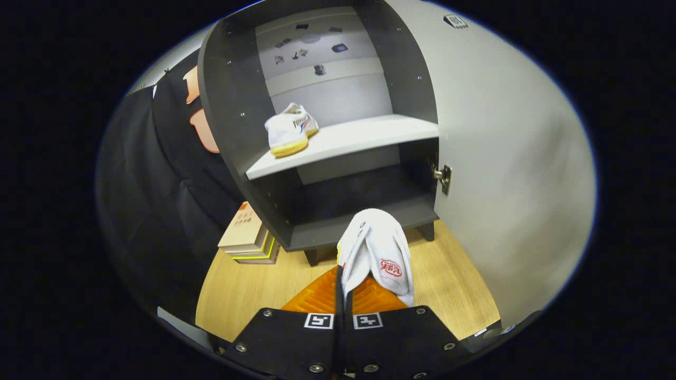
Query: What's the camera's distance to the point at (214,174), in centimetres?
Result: 62.2 cm.
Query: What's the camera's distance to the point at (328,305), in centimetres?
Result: 8.2 cm.
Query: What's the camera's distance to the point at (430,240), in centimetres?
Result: 40.1 cm.
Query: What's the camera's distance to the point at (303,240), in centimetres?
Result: 35.5 cm.
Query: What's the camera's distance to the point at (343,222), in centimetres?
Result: 38.1 cm.
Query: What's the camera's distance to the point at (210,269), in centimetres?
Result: 44.5 cm.
